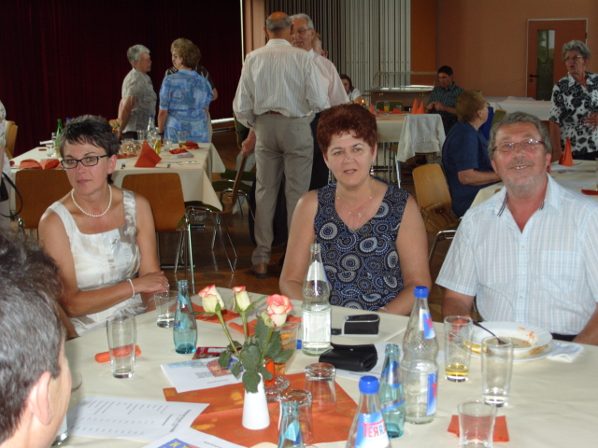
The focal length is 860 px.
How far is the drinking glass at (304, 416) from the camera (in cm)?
175.9
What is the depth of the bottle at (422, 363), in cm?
175.1
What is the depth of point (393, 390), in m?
1.731
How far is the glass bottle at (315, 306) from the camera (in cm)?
217.1
